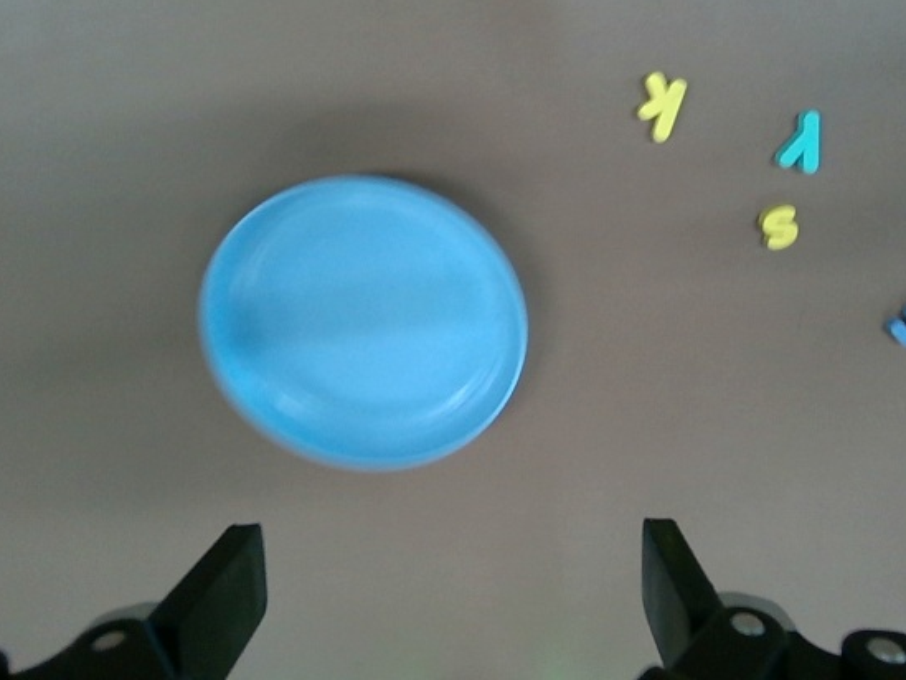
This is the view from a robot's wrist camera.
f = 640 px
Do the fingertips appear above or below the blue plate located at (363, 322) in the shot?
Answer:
Below.
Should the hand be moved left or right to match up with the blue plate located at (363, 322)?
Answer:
Left.
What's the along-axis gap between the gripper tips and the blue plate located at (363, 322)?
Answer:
About 246 mm.
